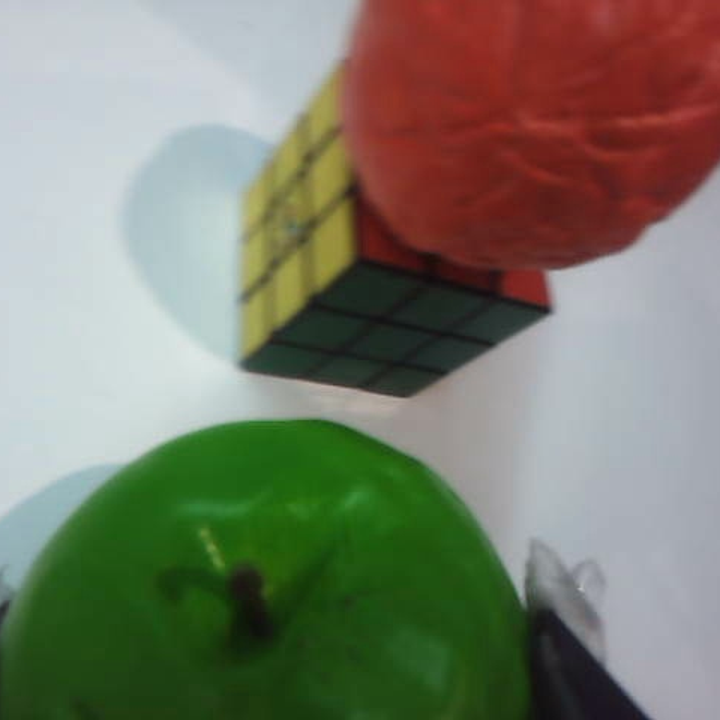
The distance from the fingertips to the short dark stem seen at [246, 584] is 1.2 cm.
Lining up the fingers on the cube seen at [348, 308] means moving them 1.2 cm to the right and 1.7 cm up.
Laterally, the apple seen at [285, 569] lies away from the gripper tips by 0.3 cm to the right.
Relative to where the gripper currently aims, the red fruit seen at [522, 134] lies 3.6 cm to the right and 6.0 cm up.
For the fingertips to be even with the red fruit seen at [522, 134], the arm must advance 3.8 cm.
